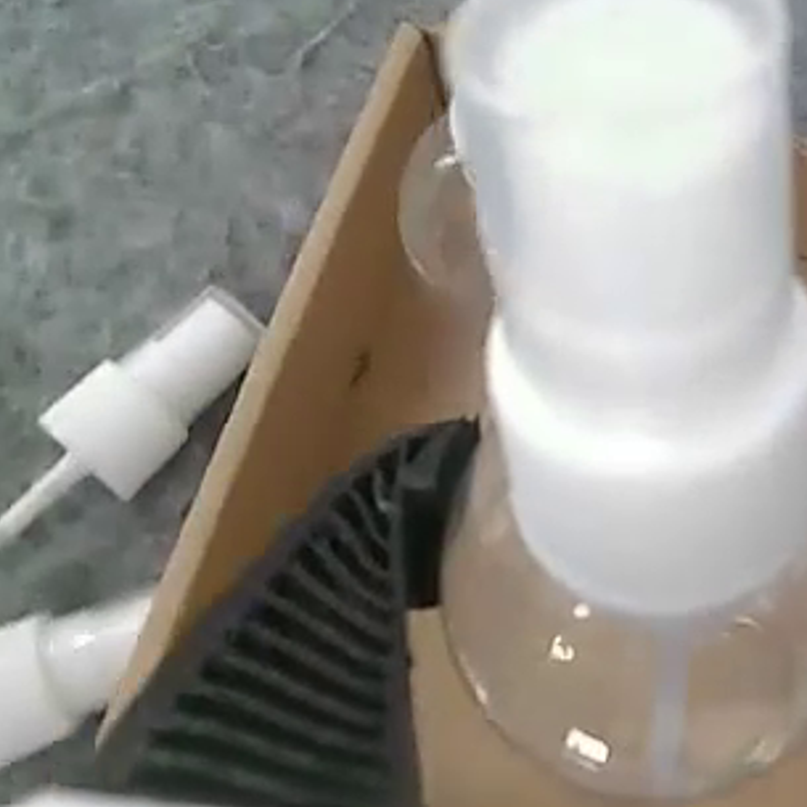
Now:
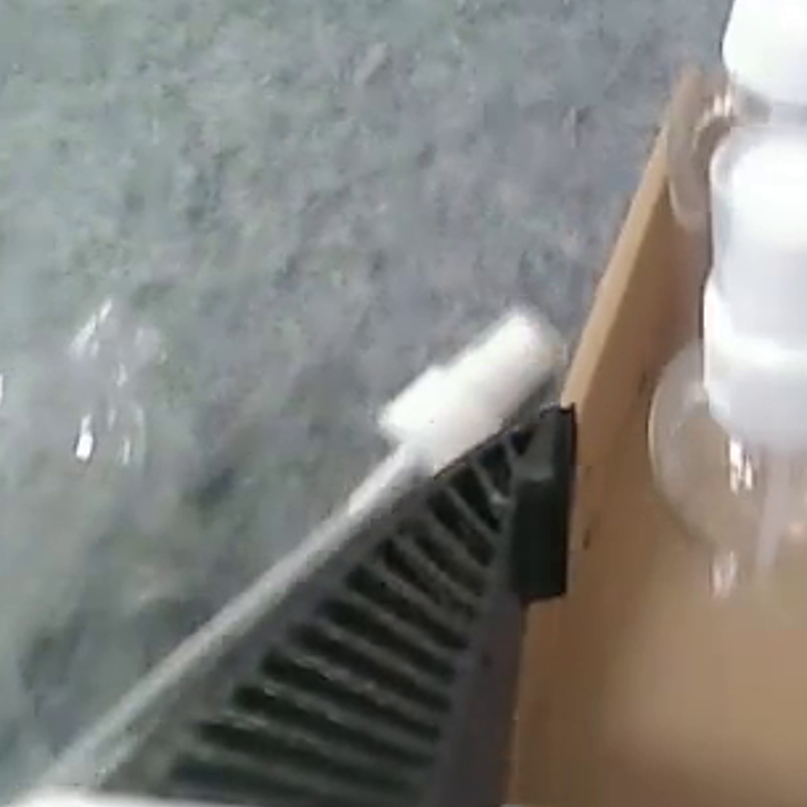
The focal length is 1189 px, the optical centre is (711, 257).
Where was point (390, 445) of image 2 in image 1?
[62, 450]
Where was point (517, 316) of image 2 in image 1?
[210, 301]
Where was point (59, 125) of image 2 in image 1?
out of view
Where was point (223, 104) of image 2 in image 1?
out of view
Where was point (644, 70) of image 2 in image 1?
[385, 5]
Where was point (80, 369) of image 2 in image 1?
out of view
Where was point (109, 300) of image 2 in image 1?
out of view
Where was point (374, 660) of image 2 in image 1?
on the gripper
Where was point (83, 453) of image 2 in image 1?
out of view
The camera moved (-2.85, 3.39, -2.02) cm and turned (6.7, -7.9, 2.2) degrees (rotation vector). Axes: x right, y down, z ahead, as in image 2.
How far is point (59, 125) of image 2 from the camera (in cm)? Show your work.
Same point in image 1: out of view, so can't triangulate
Depth by eye ≈ 39.5 cm
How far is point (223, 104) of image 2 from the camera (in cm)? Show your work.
Same point in image 1: out of view, so can't triangulate
Depth by eye ≈ 40.5 cm
